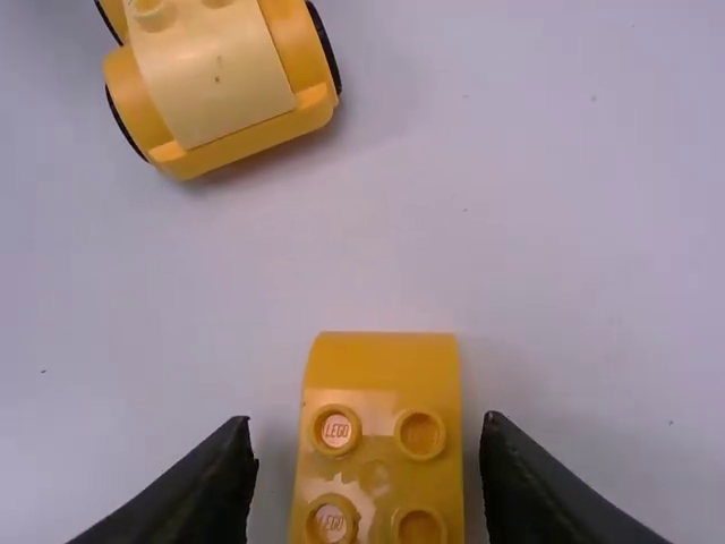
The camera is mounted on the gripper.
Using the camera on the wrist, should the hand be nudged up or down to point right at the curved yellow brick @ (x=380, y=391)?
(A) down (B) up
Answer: B
